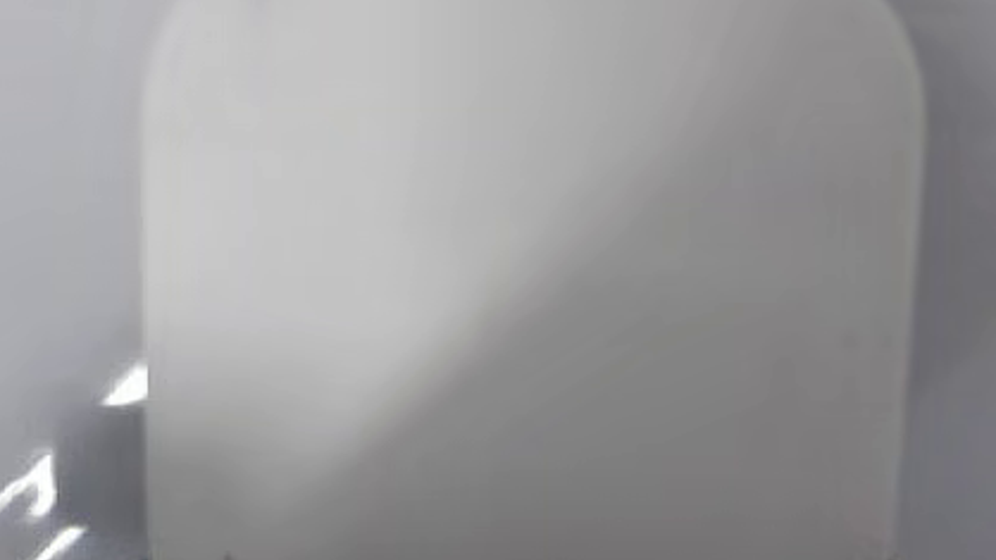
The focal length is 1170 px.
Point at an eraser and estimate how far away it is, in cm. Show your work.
Pixel: (525, 394)
Endpoints: (146, 452), (899, 452)
Size in the image = 899 − 146 = 753 px
Real size ≈ 5.9 cm
Depth = focal length × real size / size in the image = 1170 × 5.9 / 753 = 9.2 cm
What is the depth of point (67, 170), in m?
0.132
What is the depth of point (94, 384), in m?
0.137
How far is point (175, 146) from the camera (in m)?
0.088
